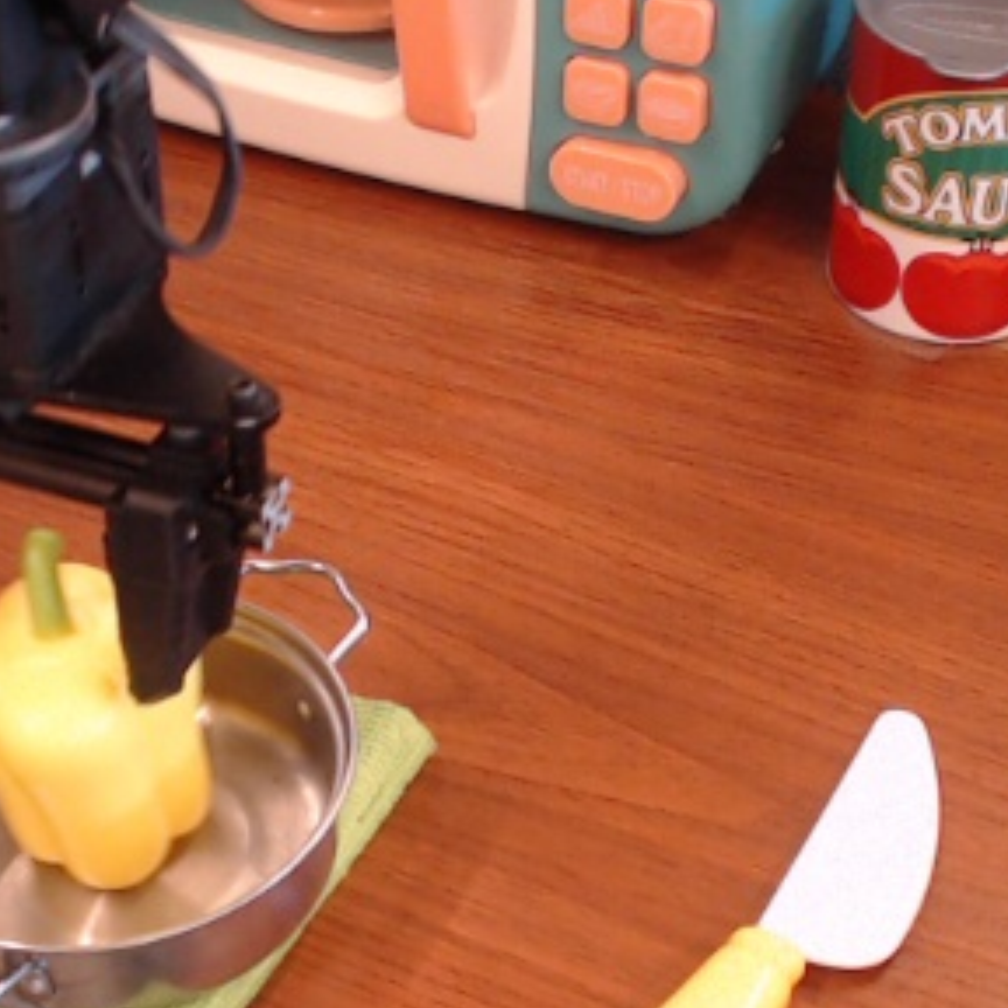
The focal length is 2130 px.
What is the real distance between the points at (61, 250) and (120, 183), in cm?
2.0
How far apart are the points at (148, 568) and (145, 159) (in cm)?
7.1
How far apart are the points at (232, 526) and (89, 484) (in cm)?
2.8
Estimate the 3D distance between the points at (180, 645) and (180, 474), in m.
0.035
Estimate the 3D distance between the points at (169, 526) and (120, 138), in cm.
6.6
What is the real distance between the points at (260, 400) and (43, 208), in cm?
4.6
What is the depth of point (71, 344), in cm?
36.1
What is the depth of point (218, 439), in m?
0.365
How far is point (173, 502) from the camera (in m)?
0.359
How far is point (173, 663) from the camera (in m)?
0.385
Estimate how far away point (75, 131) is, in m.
0.333
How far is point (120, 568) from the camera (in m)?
0.372
